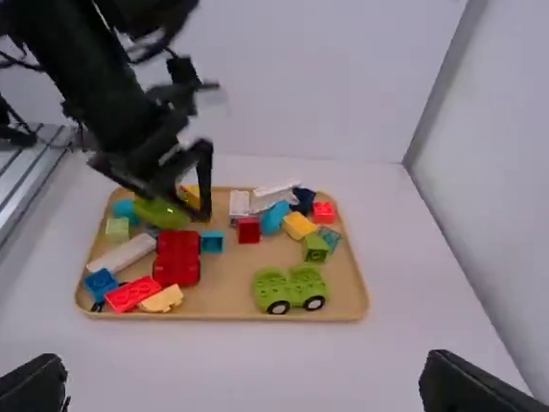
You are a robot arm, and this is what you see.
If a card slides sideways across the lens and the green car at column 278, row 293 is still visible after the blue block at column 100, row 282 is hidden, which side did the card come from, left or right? left
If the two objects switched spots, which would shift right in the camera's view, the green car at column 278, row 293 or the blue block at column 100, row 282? the blue block
